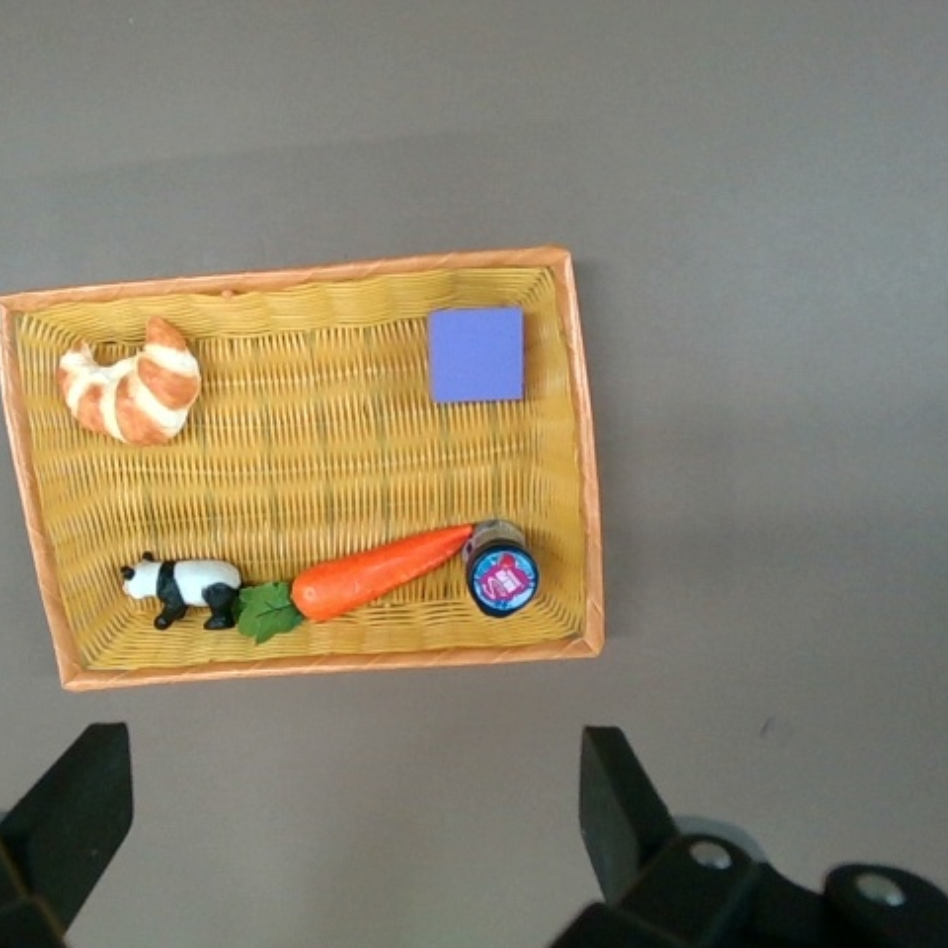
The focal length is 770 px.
Suppose a light puff of air blows the croissant slightly toward the camera's right. Do the croissant and the carrot end up closer together or further apart?
closer together
Which object has less sideways clearance from the picture's right border, the carrot or the croissant?
the carrot
Which image half, left or right, should the arm drop a lid in so it is on the other side from the part of the basket at 315,453?
right
